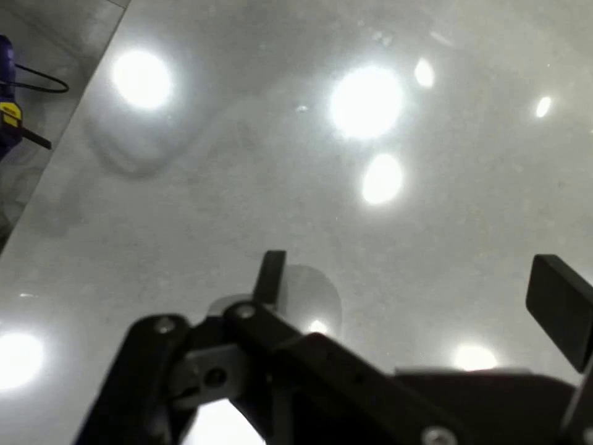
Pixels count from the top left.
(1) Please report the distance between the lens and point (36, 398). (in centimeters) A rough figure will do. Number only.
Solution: 39
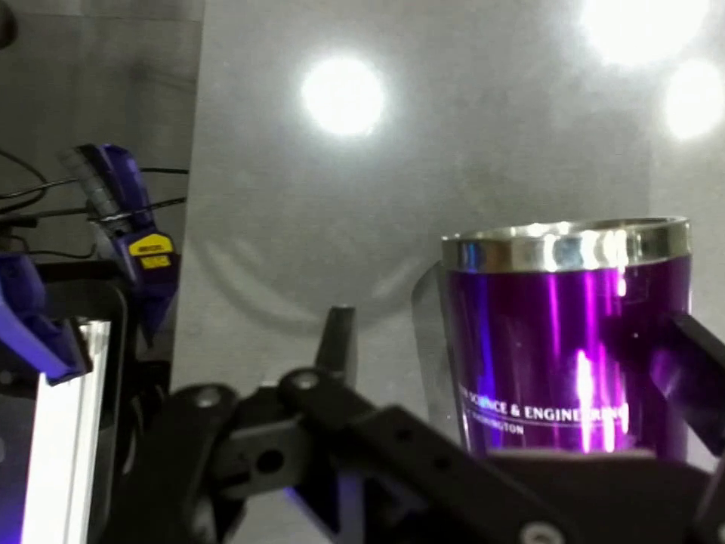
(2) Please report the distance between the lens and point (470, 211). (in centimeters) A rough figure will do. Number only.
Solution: 24
